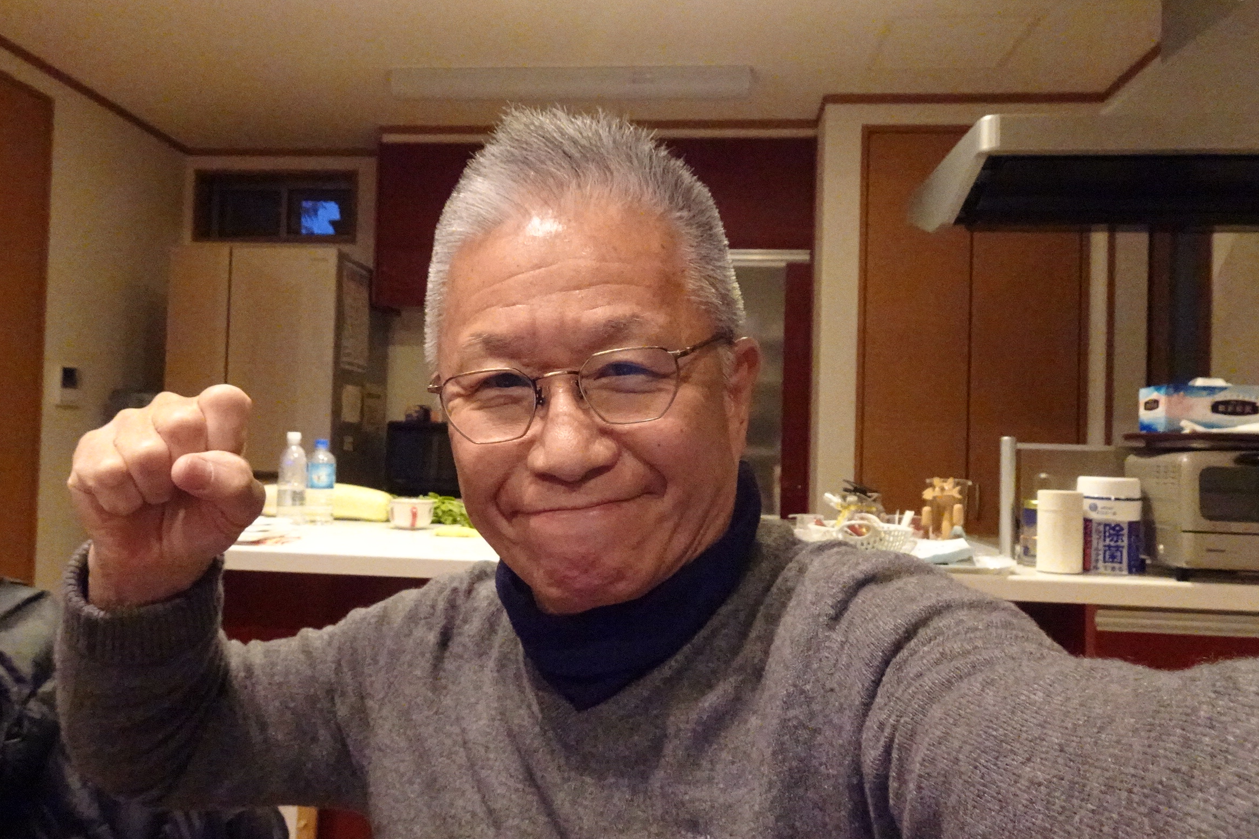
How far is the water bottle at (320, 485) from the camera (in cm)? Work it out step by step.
Opposite edges: (323, 438), (318, 522)
Real size ≈ 20.4 cm
Size in the image = √((323 − 318)² + (522 − 438)²) = 84 px
Focal length ≈ 970 px
Distance from the camera = focal length × real size / size in the image = 970 × 20.4 / 84 = 235.6 cm
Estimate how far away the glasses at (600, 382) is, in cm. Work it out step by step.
Opposite edges: (441, 382), (731, 340)
Real size ≈ 16.3 cm
Size in the image = √((731 − 441)² + (382 − 340)²) = 293 px
Distance from the camera = focal length × real size / size in the image = 970 × 16.3 / 293 = 54.0 cm
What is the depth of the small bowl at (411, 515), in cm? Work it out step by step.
Opposite edges: (389, 513), (433, 513)
Real size ≈ 10.2 cm
Size in the image = 433 − 389 = 44 px
Distance from the camera = focal length × real size / size in the image = 970 × 10.2 / 44 = 224.9 cm
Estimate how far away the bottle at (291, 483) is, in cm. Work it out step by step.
Opposite edges: (295, 431), (291, 522)
Real size ≈ 22.0 cm
Size in the image = √((295 − 291)² + (522 − 431)²) = 91 px
Distance from the camera = focal length × real size / size in the image = 970 × 22.0 / 91 = 234.5 cm
